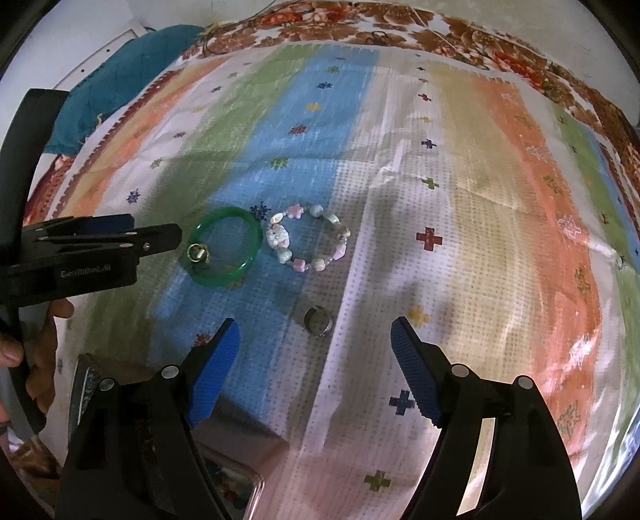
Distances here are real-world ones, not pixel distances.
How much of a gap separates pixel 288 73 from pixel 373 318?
0.389 metres

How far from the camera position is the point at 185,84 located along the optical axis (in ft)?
1.214

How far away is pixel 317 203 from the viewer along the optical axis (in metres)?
0.197

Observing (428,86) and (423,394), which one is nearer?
(423,394)

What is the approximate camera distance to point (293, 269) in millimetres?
176

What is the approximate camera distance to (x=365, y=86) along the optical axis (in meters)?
0.273

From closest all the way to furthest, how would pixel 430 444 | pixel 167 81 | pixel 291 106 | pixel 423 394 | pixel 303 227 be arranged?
pixel 423 394, pixel 430 444, pixel 303 227, pixel 291 106, pixel 167 81

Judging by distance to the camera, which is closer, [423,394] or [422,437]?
[423,394]

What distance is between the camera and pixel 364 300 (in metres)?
0.159

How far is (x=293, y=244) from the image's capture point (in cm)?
18.3

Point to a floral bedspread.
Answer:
[360, 28]

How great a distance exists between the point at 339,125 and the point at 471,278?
7.92 inches

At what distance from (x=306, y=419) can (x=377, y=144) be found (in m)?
0.239

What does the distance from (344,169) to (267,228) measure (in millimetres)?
86

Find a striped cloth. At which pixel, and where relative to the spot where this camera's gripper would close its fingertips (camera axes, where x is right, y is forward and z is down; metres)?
(400,168), offset (0.071, 0.072, -0.120)

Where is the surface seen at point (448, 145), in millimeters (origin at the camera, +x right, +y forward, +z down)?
(135, 211, -122)

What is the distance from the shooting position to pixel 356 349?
5.76 inches

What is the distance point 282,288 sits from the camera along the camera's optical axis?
17.1 centimetres

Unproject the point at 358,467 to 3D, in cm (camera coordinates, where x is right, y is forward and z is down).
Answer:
(2.4, 11.2, 12.8)
